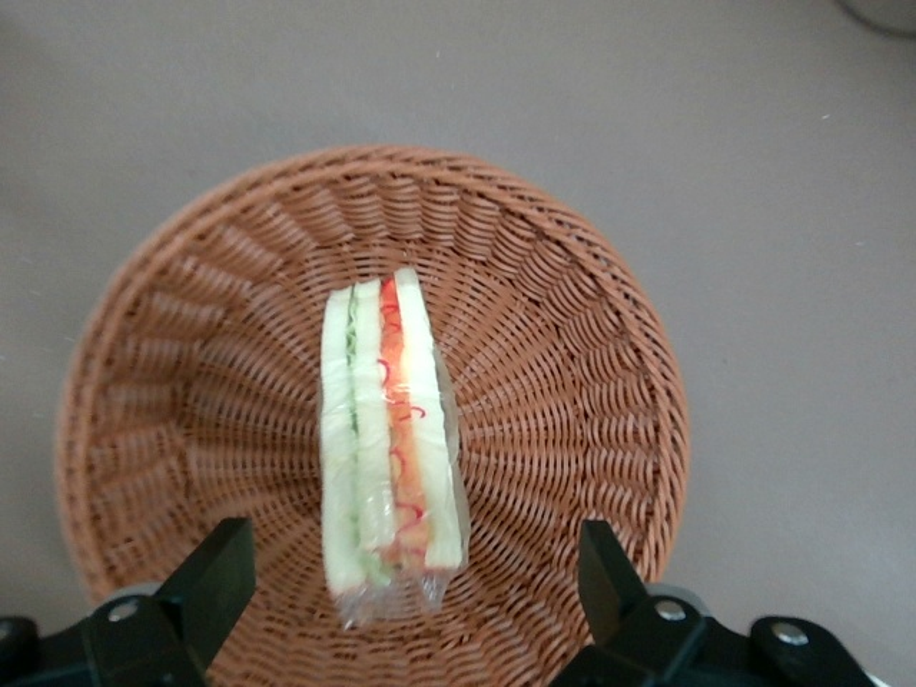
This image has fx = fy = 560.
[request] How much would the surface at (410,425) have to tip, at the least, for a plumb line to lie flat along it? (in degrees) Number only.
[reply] 53
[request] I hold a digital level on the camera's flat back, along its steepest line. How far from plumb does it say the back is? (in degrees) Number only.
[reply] 84
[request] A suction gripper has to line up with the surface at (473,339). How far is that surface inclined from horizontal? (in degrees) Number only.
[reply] 6
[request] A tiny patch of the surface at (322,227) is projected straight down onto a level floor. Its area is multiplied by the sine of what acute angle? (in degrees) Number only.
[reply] 30
